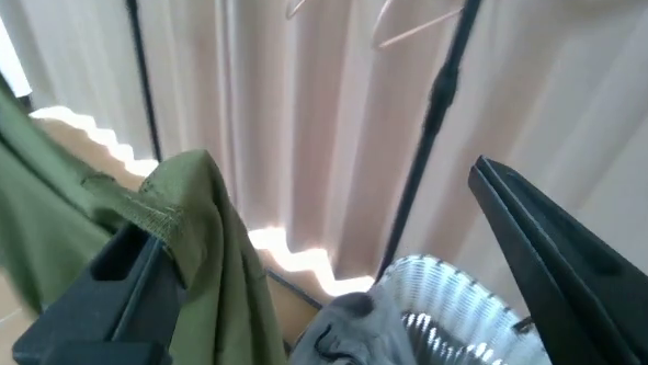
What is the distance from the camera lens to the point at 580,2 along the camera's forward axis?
1.739 feet

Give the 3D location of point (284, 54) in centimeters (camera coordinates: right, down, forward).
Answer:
(-8.9, -29.3, 81.1)

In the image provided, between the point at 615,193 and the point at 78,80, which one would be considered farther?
the point at 78,80

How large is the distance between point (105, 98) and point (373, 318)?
113.8cm

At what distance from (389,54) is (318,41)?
0.15 metres

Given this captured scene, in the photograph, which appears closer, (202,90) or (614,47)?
(614,47)

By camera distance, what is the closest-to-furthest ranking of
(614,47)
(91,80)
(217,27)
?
1. (614,47)
2. (217,27)
3. (91,80)

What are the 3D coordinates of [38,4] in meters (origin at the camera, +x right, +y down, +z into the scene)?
(-0.857, -0.534, 1.043)

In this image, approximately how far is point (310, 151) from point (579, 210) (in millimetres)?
604

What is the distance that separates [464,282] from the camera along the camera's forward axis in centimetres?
66.5

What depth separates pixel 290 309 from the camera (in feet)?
3.38

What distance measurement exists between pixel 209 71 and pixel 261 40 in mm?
203

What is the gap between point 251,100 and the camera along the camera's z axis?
2.953ft

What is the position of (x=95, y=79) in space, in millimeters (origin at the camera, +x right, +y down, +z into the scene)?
(-742, -336, 1137)

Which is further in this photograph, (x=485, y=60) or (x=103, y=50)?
(x=103, y=50)

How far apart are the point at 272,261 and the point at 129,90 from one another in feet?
2.30

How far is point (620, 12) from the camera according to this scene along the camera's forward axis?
1.708 feet

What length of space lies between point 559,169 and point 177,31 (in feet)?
2.97

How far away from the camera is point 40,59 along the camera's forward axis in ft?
4.00

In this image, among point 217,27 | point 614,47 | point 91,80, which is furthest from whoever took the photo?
point 91,80

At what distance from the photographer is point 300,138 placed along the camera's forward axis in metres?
0.92

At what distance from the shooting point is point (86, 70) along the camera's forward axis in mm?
1143

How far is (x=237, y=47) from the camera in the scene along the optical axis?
32.26 inches
